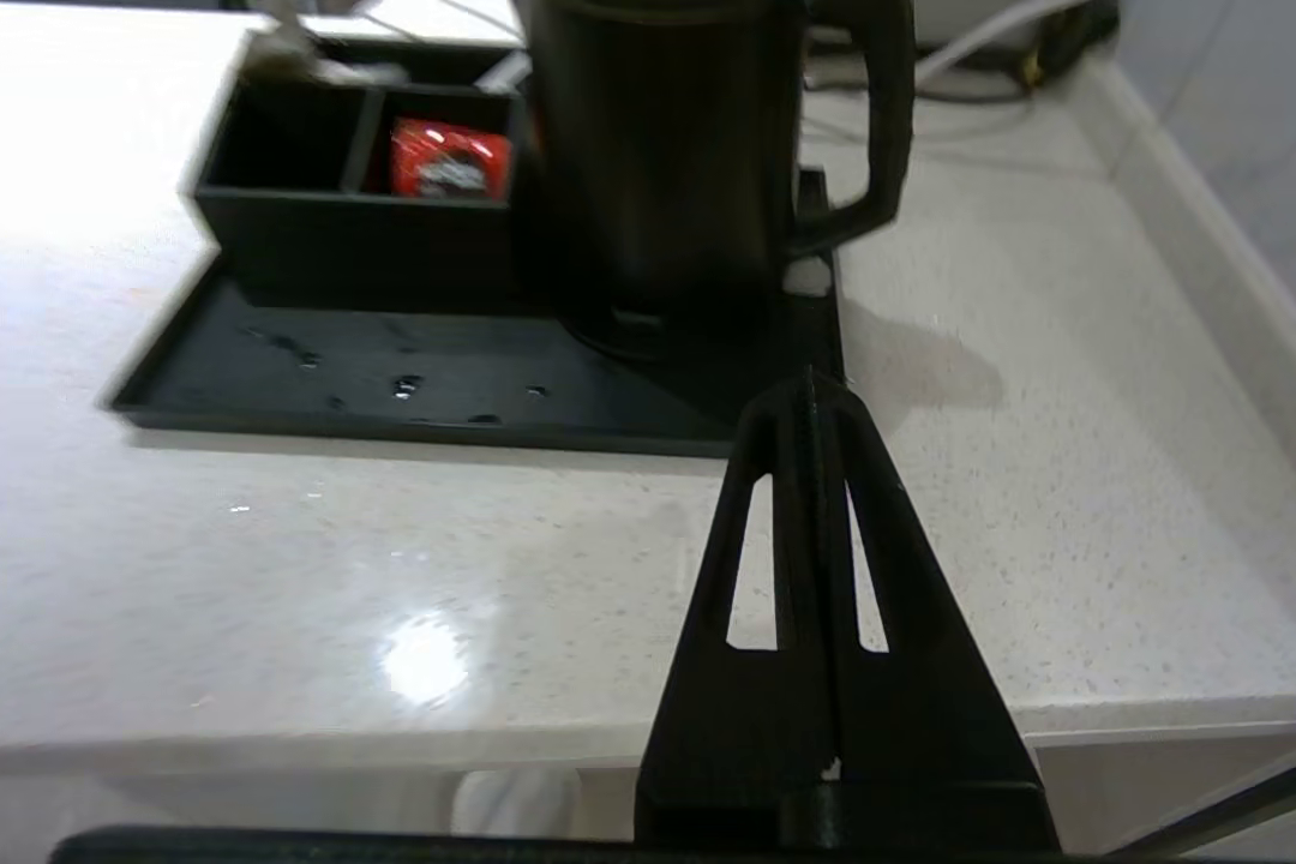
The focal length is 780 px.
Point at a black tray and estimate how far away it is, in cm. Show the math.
Pixel: (483, 376)
Endpoints: (143, 356), (841, 356)
Apparent size = 841 - 143 = 698 px
Physical size: about 35.9 cm
Depth = focal length * physical size / apparent size = 780 * 35.9 / 698 = 40.1 cm
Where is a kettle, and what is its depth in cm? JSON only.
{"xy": [665, 85], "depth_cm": 30.6}
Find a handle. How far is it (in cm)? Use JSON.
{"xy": [888, 52], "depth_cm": 32.1}
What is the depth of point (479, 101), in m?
0.435
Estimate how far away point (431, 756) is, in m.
0.294
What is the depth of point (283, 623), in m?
0.321
